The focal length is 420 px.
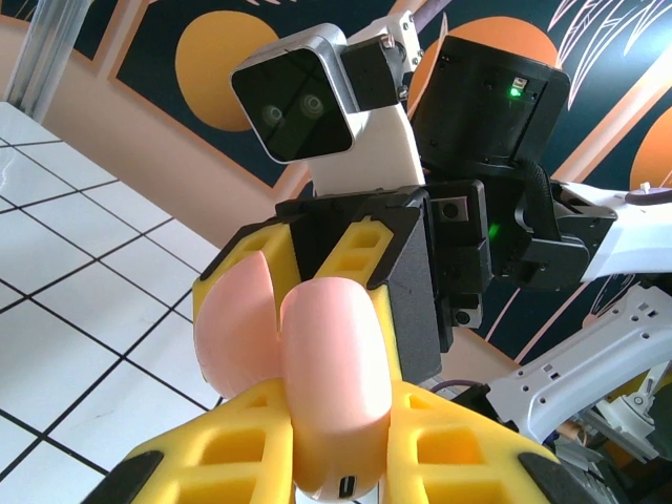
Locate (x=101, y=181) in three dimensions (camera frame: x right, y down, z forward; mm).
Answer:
(-341, -107, 603)

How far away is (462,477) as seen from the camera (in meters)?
0.057

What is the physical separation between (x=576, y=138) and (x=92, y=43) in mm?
769

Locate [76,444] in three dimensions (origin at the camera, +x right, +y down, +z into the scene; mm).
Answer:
(-189, 139, 301)

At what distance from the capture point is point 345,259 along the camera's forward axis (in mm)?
129

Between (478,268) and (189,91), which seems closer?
(478,268)

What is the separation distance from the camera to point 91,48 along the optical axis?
65.4 cm

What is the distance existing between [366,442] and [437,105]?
18.3 centimetres

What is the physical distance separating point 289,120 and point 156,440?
0.412ft

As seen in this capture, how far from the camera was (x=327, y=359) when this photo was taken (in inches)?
2.89

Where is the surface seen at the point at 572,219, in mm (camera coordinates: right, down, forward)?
(143, -21, 247)

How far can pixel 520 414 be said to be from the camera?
0.387 meters

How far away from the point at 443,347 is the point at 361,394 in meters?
0.106

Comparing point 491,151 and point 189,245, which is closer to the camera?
point 491,151

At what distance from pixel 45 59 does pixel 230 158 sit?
12.55 inches

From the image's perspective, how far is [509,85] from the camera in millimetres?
194

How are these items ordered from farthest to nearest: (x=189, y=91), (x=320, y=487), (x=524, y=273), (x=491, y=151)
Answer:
1. (x=189, y=91)
2. (x=524, y=273)
3. (x=491, y=151)
4. (x=320, y=487)

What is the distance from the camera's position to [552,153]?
0.637 metres

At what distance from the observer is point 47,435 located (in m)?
0.294

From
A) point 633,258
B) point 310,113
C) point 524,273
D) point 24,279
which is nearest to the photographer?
point 310,113

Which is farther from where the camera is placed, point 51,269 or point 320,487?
point 51,269

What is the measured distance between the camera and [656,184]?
637 mm

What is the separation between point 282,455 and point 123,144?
75.5 cm
